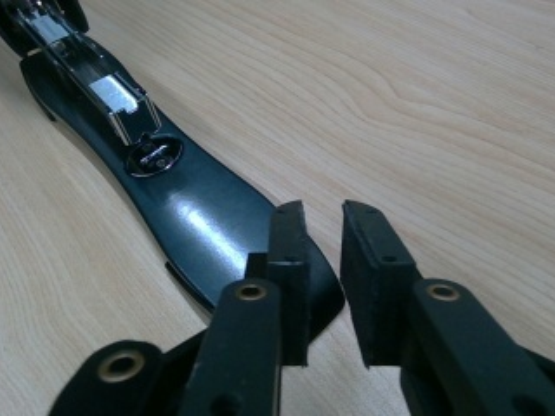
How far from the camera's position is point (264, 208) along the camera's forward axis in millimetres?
157

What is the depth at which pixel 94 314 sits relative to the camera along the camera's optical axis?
0.495ft

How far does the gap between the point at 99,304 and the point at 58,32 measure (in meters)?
0.147

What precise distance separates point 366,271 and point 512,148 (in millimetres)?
150

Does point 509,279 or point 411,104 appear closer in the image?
point 509,279

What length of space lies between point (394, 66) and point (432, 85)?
0.089 feet

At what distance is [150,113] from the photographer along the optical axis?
16.1 centimetres

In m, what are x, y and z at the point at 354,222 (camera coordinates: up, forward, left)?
(-0.004, 0.093, -0.019)

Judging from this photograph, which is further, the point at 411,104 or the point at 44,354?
the point at 411,104

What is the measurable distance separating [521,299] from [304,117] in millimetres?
134

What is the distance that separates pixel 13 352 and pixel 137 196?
7.5 centimetres

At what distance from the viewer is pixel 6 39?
0.670 feet

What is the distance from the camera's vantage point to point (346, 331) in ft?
0.452

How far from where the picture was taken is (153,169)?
173 millimetres

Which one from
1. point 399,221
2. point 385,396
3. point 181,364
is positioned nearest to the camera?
point 181,364

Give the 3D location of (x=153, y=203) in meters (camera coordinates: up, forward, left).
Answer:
(0.002, 0.162, 0.053)

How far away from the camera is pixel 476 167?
17.7 cm

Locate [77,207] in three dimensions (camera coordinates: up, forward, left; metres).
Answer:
(0.000, 0.184, 0.096)

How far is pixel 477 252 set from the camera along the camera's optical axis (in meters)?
0.152

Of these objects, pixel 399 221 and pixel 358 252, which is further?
pixel 399 221

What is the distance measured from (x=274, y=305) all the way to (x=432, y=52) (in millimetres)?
224

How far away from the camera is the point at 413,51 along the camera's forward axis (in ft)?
0.771

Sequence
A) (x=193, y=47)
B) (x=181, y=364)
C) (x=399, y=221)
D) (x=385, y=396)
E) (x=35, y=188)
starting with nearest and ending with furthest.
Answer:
(x=181, y=364), (x=385, y=396), (x=399, y=221), (x=35, y=188), (x=193, y=47)
